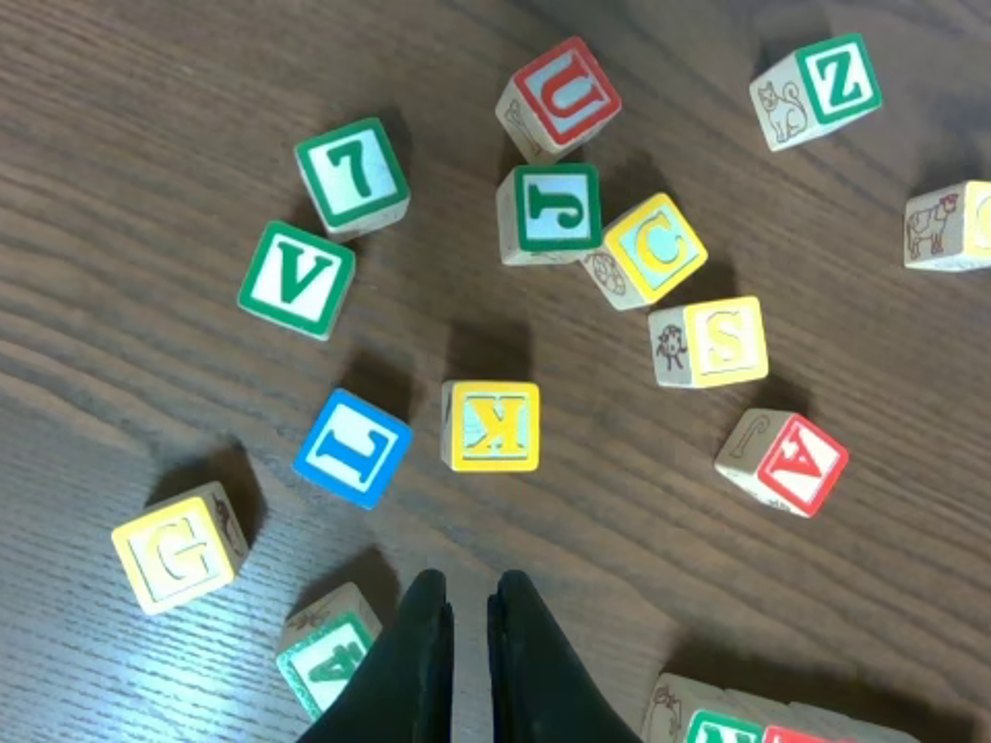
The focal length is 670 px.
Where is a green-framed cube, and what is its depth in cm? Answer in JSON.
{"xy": [302, 267], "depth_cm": 21.6}
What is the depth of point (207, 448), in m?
0.241
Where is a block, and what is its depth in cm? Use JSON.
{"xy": [182, 547], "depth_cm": 21.1}
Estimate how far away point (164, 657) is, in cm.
23.9
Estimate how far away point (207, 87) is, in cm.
24.0
